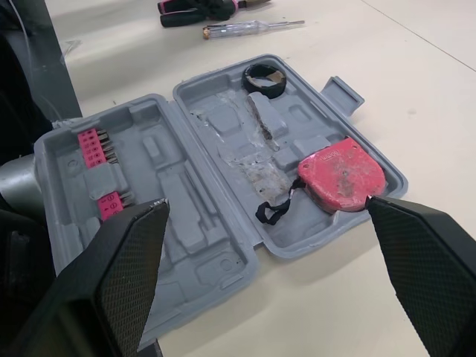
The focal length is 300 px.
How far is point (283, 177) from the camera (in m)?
0.239
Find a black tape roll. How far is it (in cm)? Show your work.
Position in the image: (263, 78)
Opposite edges: (243, 74), (285, 86)
Apparent size = √((285 - 243)² + (86 - 74)²) = 44 px
Real size ≈ 4.3 cm
Distance from the camera = focal length · real size / apparent size = 300 · 4.3 / 44 = 29.3 cm
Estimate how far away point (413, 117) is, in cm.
28.4
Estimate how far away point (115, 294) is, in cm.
6.2
